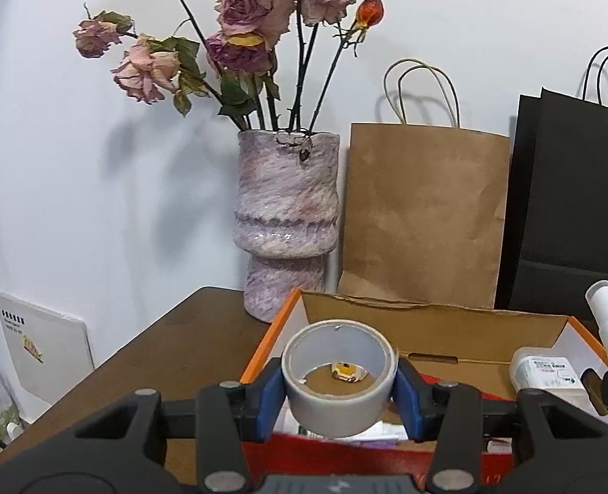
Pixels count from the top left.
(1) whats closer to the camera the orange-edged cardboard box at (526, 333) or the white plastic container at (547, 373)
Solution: white plastic container
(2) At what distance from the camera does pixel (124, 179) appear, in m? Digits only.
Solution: 0.643
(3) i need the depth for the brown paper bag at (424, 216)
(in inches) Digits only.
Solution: 17.9
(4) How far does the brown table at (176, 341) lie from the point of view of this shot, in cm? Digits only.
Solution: 43.7
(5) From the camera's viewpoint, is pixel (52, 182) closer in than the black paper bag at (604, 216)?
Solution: no
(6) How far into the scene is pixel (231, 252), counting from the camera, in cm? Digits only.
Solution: 61.6
